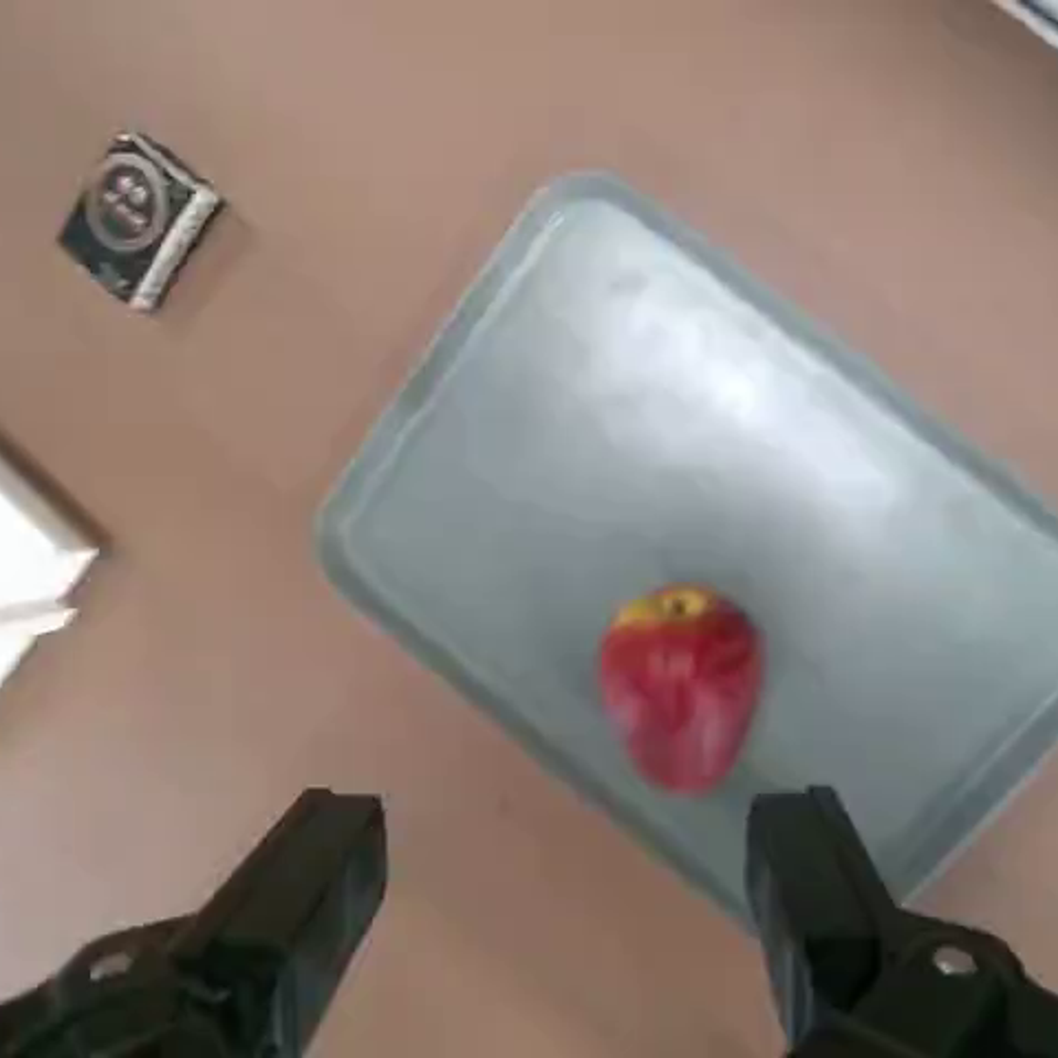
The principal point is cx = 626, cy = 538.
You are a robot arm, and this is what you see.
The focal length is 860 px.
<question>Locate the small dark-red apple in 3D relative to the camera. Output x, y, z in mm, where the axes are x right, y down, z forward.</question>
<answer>(23, 61, 359)</answer>
